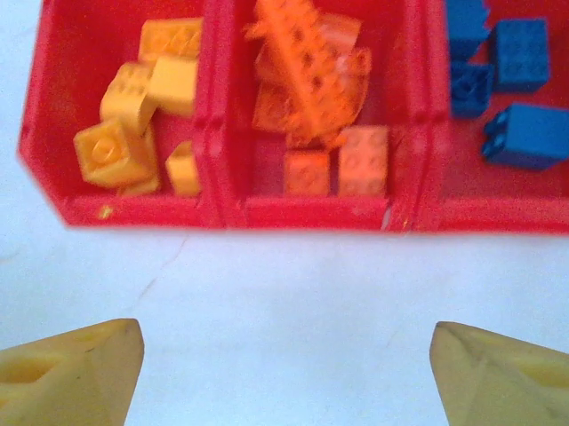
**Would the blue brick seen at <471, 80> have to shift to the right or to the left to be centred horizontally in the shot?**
Left

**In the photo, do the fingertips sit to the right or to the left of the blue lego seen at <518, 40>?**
Left

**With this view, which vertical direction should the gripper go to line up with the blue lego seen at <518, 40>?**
Up

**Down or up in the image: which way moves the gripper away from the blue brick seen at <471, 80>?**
Down

